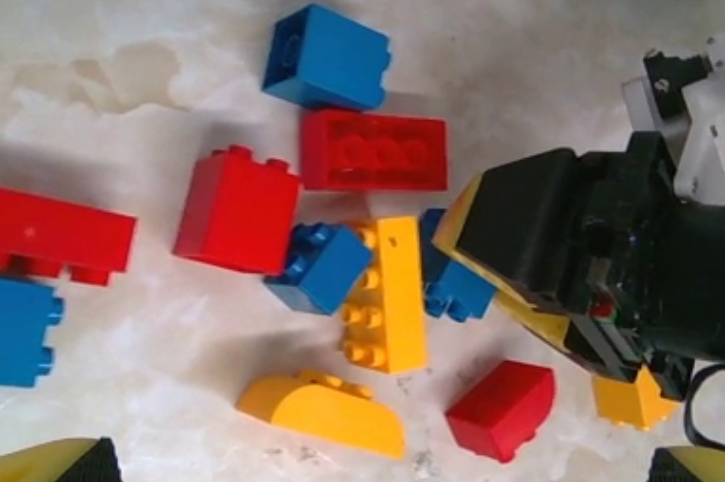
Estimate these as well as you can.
Q1. If the photo is trimmed a little at a time from the top, which of the yellow brick located at (384, 310) or the chunky yellow-orange plastic brick located at (317, 405) gets cut off first?
A1. the yellow brick

Q2. Working up from the photo's lower edge, would the chunky yellow-orange plastic brick located at (317, 405) be met sooner than the yellow brick located at (384, 310)?
A2. yes

